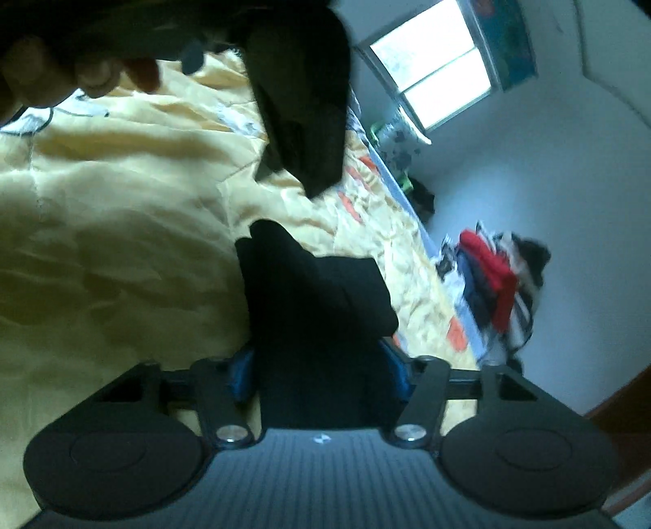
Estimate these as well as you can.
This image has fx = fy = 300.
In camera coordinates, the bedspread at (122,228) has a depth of 12.8 cm.
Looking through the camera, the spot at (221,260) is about 18.2 cm away.
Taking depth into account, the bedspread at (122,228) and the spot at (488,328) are 212.3 cm apart.
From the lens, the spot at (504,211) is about 235.4 cm away.
